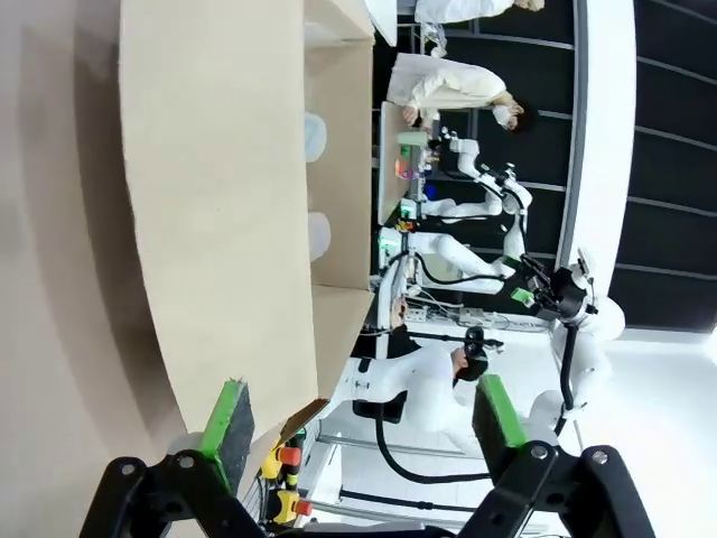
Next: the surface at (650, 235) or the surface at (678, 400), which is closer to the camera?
surface at (678, 400)
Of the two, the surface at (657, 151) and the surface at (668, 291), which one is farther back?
surface at (668, 291)
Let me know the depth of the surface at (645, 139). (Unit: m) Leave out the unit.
3.77
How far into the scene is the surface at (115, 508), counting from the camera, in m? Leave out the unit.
0.07
